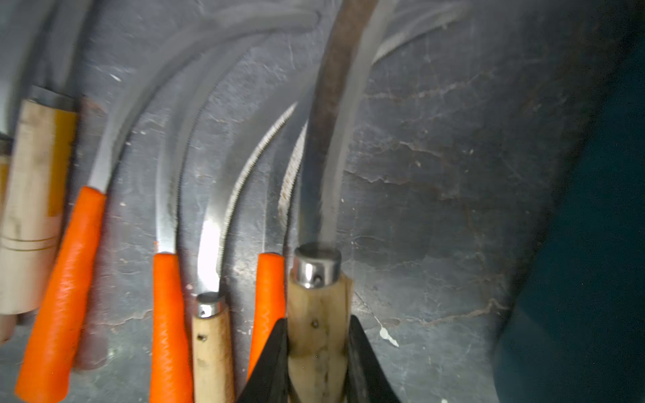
Question: Relative to the camera, is the spot at pixel (533, 204) nearer than the wood-handled sickle at (317, 300)?
Answer: No.

Question: Quick one: depth of the spot at pixel (134, 260) (centimetres)? Roughly is fine. Reply in plain English.
Answer: The z-distance from the camera to the spot at pixel (134, 260) is 15 cm.

Question: Let me know the depth of the spot at pixel (540, 339). Measure in centimetres. Roughly is fine. Reply in plain English.
Answer: In this image, the depth of the spot at pixel (540, 339) is roughly 10 cm.

Question: How far from the camera would you say the spot at pixel (558, 234) is (centimetres)? Roughly is fine. Reply in plain English.
Answer: The camera depth at the spot at pixel (558, 234) is 11 cm.

